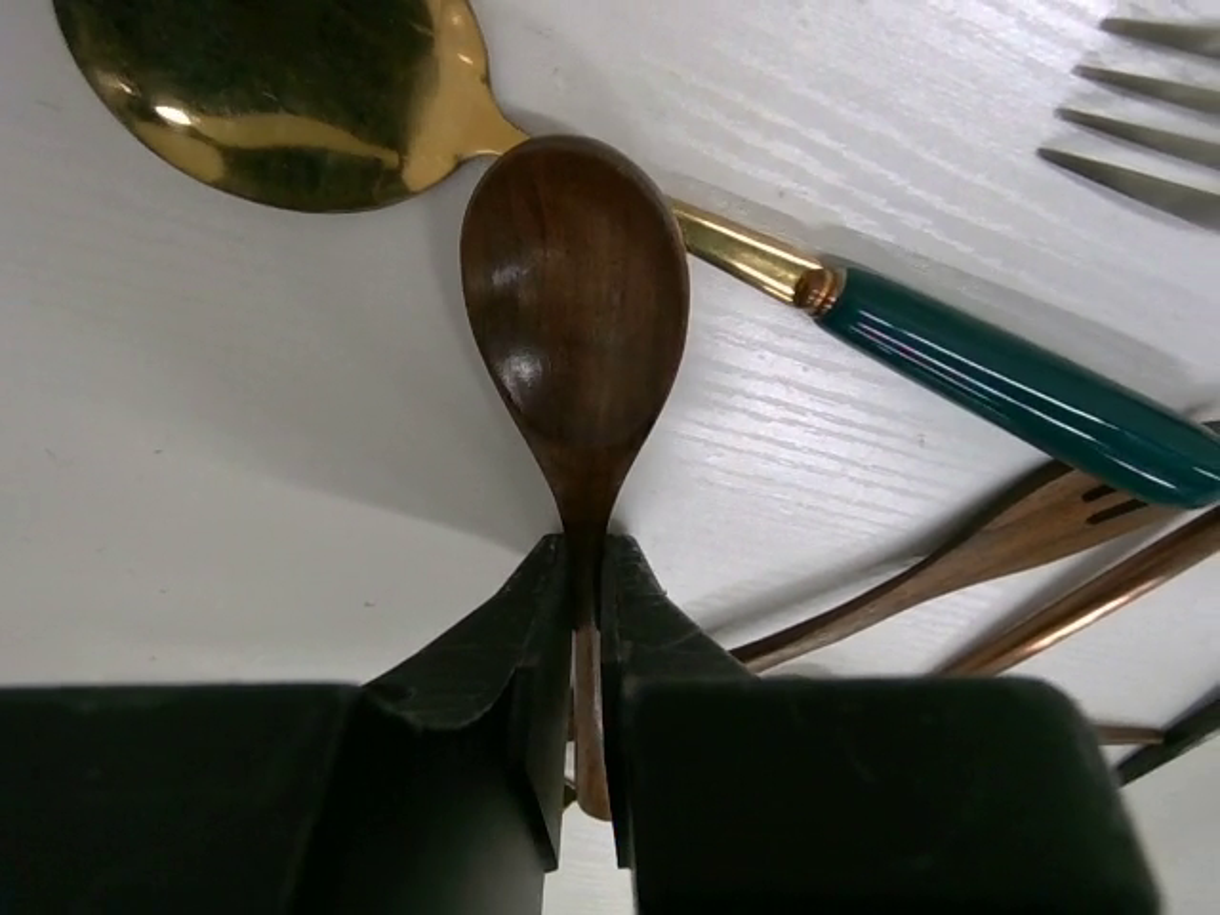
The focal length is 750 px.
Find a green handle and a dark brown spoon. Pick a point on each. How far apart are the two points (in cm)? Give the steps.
Green handle: at (1057, 405), depth ≈ 12.2 cm
Dark brown spoon: at (574, 258), depth ≈ 10.4 cm
Gap in the image plane ≈ 8.1 cm
Depth gap = 12.2 − 10.4 = 1.8 cm
Distance = √(gap in the image plane² + depth gap²) = √(8.1² + 1.8²) = 8.3 cm
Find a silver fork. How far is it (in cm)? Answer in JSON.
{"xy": [1129, 84], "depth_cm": 10.1}
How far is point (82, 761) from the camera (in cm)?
3.2
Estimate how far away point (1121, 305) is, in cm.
12.2
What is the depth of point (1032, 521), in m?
0.147
